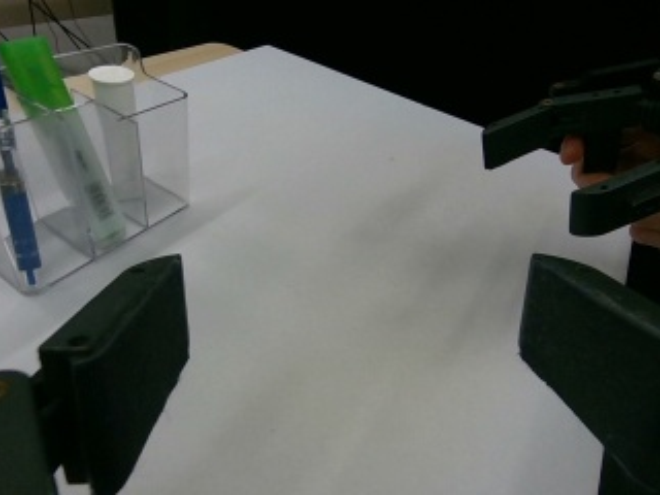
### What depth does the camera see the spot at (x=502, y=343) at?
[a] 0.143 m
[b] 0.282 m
b

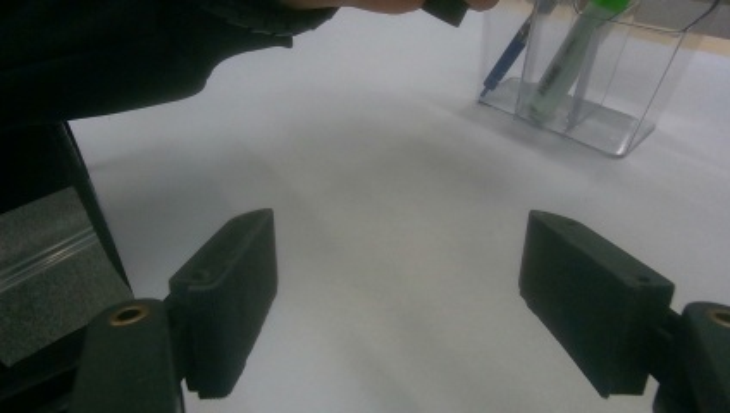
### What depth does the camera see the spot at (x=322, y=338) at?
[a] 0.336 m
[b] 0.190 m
b

